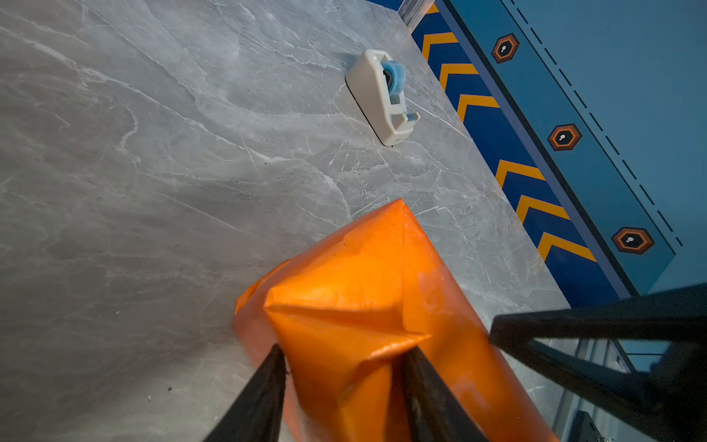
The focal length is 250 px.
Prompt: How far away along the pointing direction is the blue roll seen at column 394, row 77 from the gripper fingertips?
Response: 30.7 centimeters in the pointing direction.

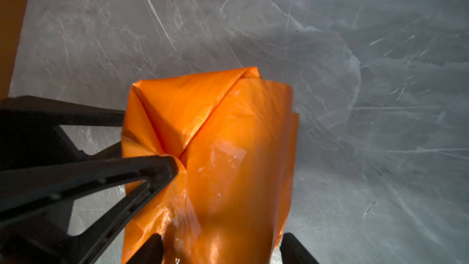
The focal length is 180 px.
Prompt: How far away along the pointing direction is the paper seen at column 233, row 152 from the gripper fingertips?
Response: 1.2 centimeters in the pointing direction.

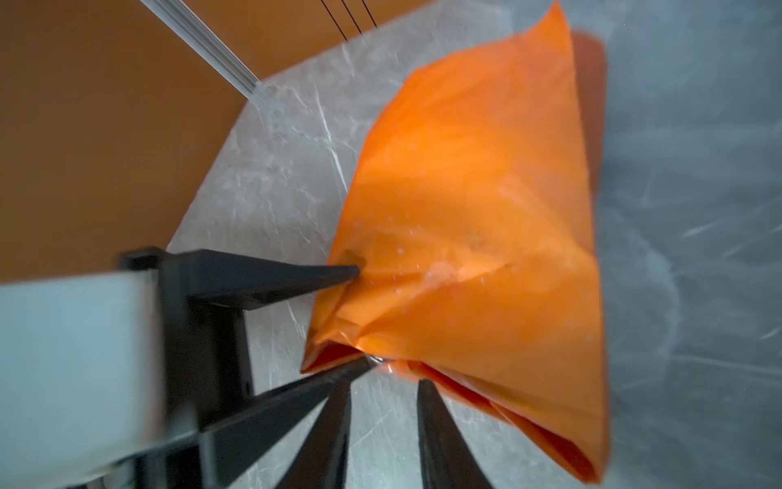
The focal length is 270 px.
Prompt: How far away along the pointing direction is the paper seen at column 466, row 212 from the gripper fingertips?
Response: 6.1 centimeters in the pointing direction.

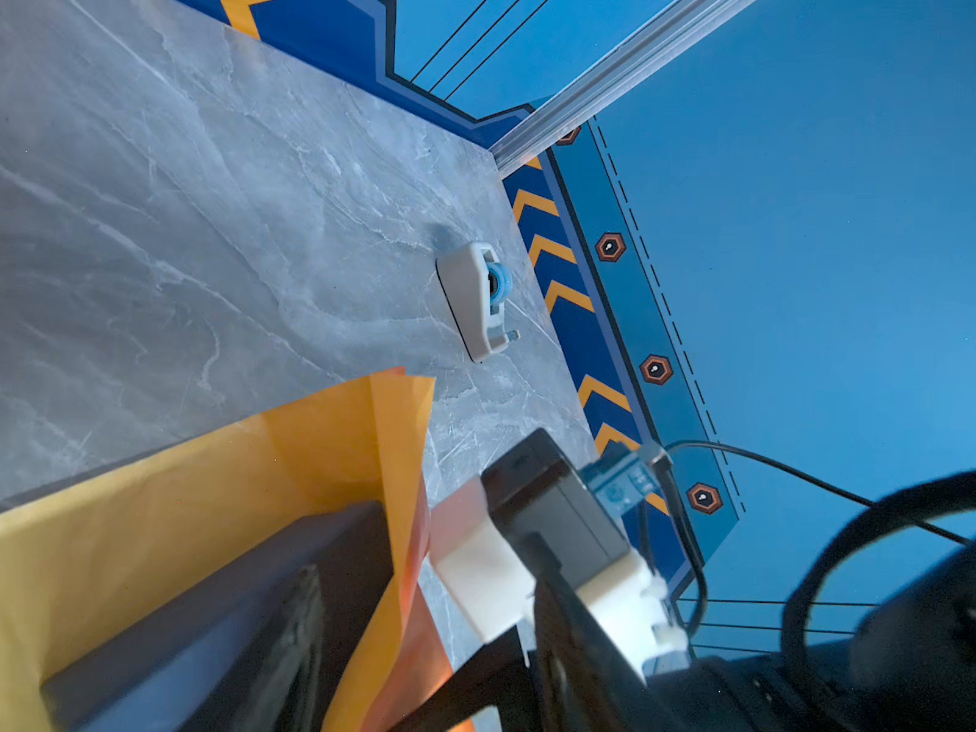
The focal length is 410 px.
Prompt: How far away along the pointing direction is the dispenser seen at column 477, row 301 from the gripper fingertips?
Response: 35.6 centimeters in the pointing direction.

